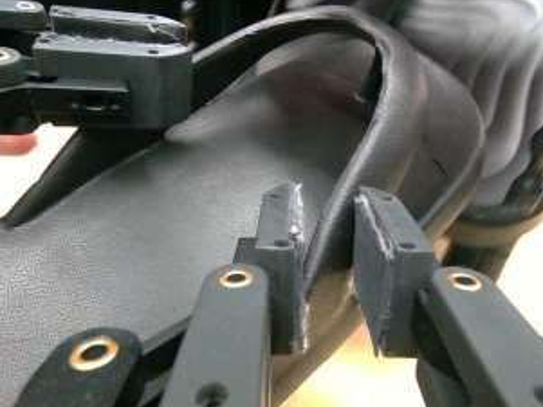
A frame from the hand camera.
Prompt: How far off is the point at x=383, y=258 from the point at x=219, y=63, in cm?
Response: 13.5 centimetres

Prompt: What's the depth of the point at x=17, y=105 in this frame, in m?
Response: 0.102 metres

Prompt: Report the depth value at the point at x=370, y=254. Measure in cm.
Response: 8.1 centimetres

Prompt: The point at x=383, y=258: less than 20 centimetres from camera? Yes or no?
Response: yes

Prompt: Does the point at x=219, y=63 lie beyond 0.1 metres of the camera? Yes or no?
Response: yes

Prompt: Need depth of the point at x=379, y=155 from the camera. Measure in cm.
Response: 9.9 centimetres

